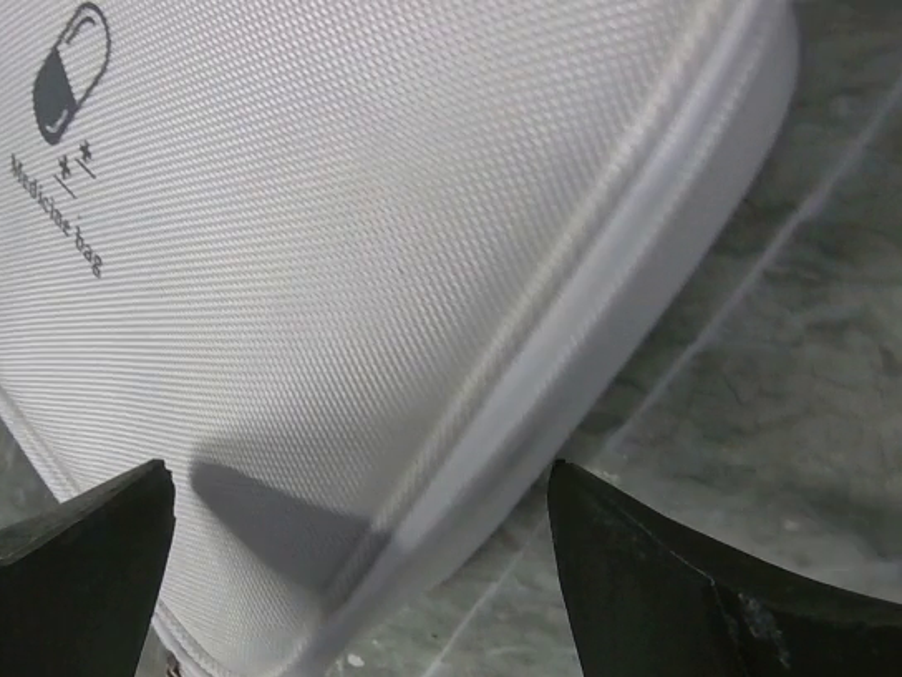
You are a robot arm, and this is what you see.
how far forward along the gripper's axis is the pill logo located at (70,73) relative to the finger tips
roughly 2.9 in
I need to center on the pill logo located at (70,73). Shift left or right?
left
